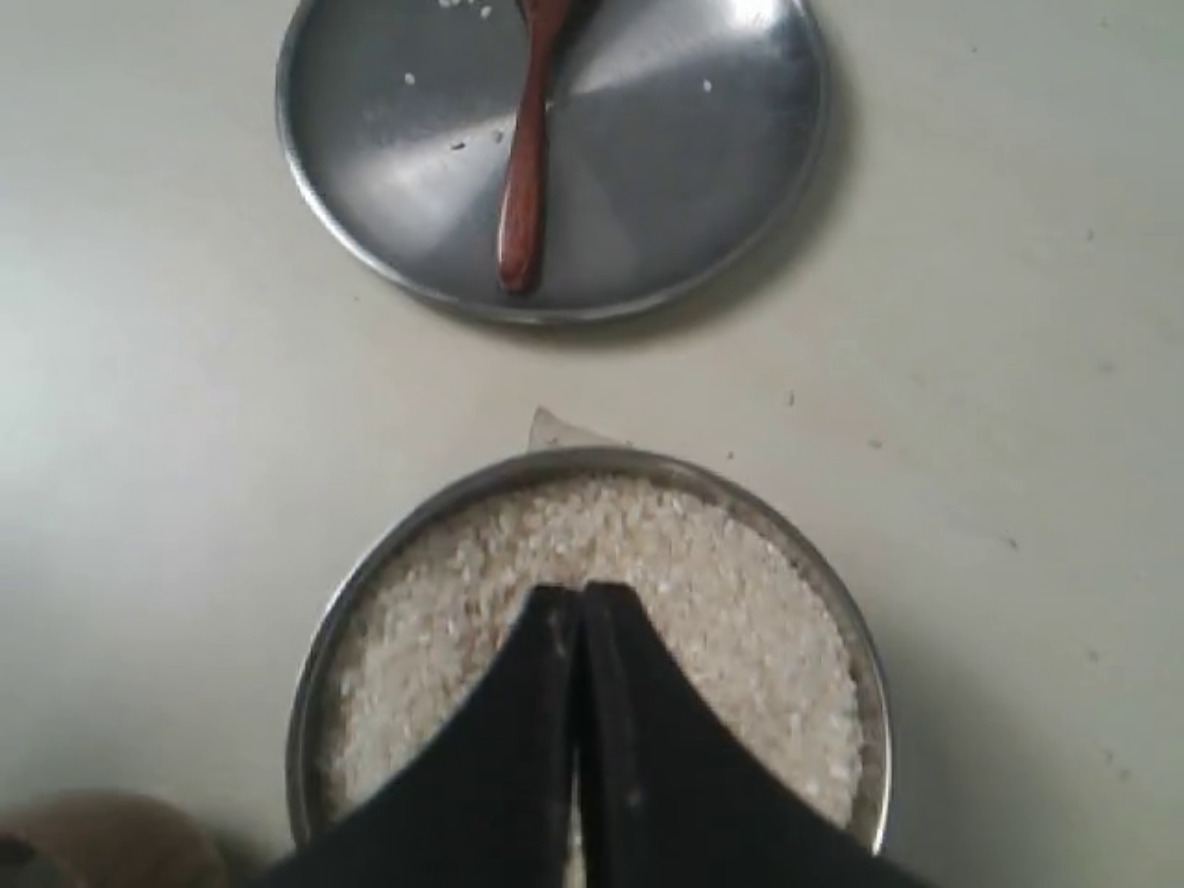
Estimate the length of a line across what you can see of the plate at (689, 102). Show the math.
True span ≈ 18.5 cm
Edges: (289, 161), (813, 161)
Span in pixels = 813 - 289 = 524 px
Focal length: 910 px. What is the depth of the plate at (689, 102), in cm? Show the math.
Distance = focal length · true span / span in pixels = 910 · 18.5 / 524 = 32.1 cm
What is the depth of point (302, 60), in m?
0.341
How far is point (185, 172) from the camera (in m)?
0.337
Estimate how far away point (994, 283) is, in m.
0.319
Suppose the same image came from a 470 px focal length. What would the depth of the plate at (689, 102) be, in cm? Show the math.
Distance = focal length · true span / span in pixels = 470 · 18.5 / 524 = 16.6 cm
